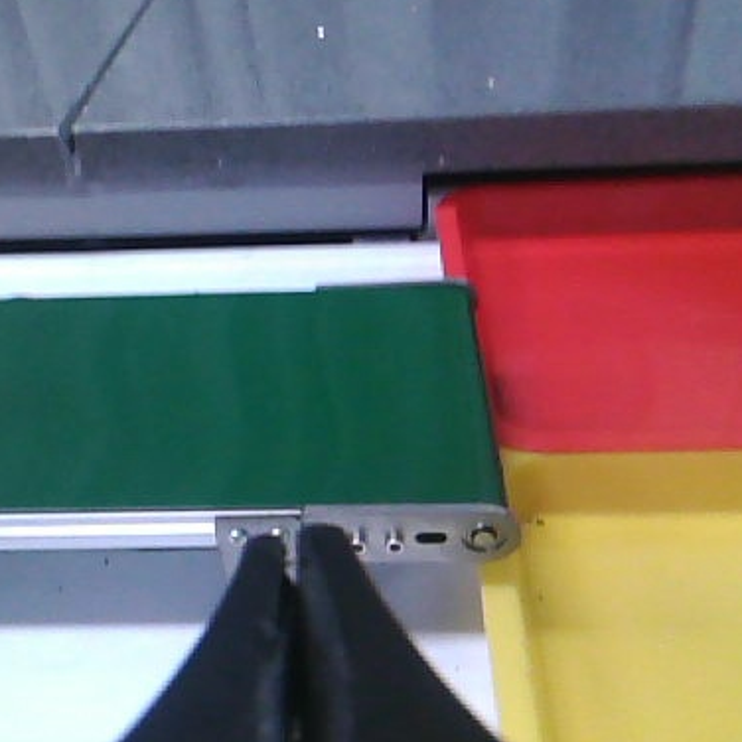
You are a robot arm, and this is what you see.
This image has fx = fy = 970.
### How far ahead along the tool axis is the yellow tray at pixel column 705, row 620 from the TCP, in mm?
That'd be 229 millimeters.

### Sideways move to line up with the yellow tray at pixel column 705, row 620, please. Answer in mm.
Probably 160 millimeters right.

